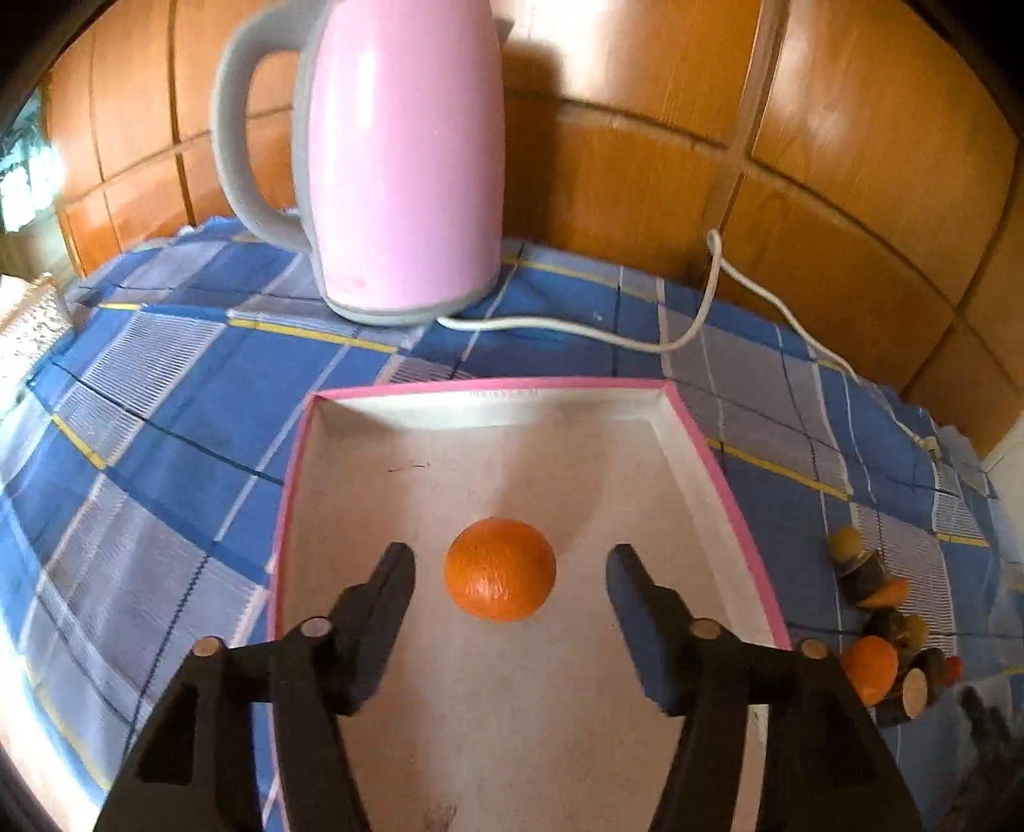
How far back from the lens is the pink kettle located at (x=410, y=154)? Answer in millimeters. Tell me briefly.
The pink kettle located at (x=410, y=154) lies at roughly 168 mm from the camera.
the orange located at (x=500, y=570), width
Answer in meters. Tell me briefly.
The estimated width of the orange located at (x=500, y=570) is 0.038 m.
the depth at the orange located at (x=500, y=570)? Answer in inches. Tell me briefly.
The orange located at (x=500, y=570) has a depth from the camera of 4.8 in.
